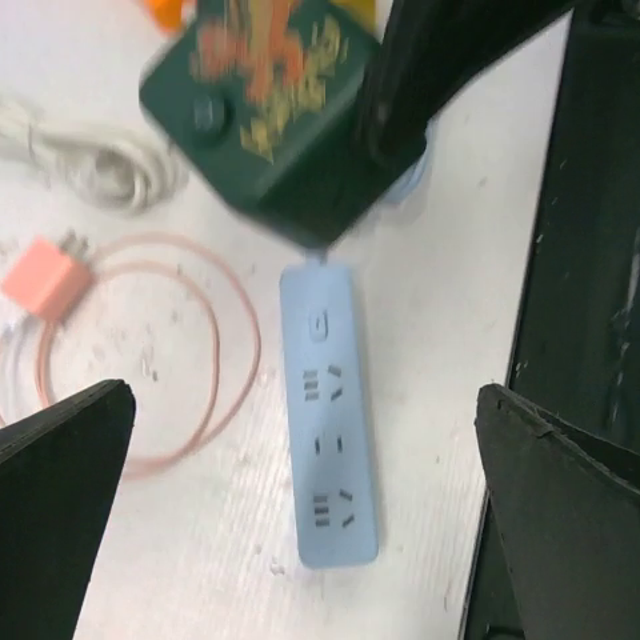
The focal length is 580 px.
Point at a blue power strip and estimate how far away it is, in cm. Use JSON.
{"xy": [331, 452], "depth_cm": 32.5}
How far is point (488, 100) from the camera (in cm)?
40.4
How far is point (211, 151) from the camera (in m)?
0.147
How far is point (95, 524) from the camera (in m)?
0.125
